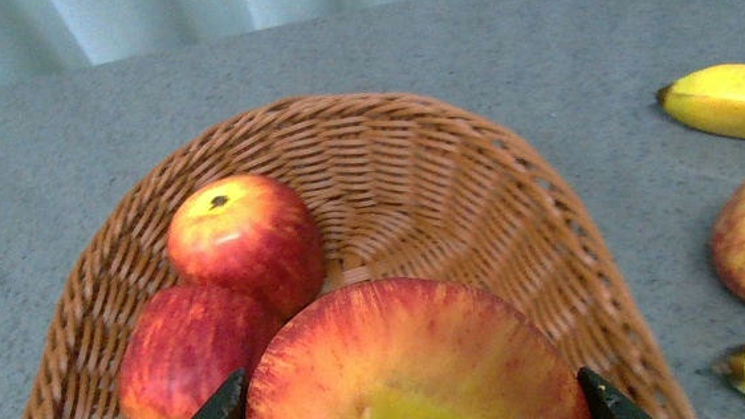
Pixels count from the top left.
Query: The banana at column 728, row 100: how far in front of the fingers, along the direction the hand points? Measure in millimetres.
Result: 225 mm more.
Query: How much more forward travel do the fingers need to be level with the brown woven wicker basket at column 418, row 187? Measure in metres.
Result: Approx. 0.195 m.
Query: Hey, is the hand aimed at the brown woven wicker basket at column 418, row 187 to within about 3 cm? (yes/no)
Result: No.
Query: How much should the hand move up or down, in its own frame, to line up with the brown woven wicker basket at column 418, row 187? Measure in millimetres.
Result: The up/down move of the end effector in its own frame that lines it up with the brown woven wicker basket at column 418, row 187 is 38 mm down.
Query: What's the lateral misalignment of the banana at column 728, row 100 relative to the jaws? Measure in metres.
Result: Roughly 0.202 m to the right for the banana at column 728, row 100.
